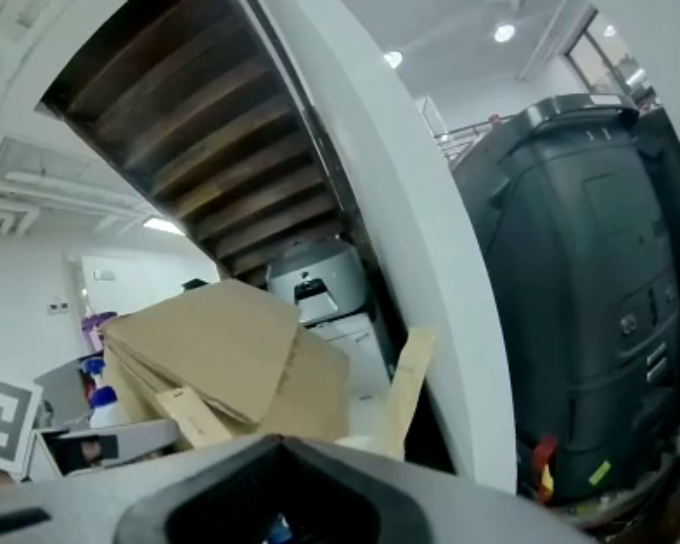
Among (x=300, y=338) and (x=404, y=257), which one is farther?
(x=404, y=257)

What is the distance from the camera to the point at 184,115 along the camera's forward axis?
1.321m

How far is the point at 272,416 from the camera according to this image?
0.329 meters

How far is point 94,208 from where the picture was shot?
1.780m

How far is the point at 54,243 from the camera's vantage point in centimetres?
163.3

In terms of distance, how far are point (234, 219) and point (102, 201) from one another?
1340 mm

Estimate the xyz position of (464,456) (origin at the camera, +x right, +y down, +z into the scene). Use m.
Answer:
(0.324, 0.432, 0.532)

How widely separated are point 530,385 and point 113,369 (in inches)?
33.97

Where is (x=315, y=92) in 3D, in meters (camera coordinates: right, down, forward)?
(-0.115, -1.142, 1.535)

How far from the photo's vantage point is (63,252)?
1.709 meters

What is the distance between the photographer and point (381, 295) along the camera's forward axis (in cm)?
221.7

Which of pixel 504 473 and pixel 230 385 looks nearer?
pixel 230 385

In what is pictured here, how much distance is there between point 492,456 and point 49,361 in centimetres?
295.5

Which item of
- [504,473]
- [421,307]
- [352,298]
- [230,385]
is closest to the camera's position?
[230,385]

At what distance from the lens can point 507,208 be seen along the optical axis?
56.9 cm

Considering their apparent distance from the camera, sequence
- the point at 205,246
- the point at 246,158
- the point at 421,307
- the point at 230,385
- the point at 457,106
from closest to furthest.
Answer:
1. the point at 230,385
2. the point at 421,307
3. the point at 246,158
4. the point at 205,246
5. the point at 457,106

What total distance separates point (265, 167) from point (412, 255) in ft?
4.712

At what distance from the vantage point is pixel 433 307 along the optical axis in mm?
574

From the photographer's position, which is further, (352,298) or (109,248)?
(109,248)

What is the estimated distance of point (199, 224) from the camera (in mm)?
2013

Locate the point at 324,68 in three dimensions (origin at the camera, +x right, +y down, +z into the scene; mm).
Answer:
(-26, -669, 770)

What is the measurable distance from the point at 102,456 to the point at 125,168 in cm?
197.9

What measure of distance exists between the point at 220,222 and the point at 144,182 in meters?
0.666
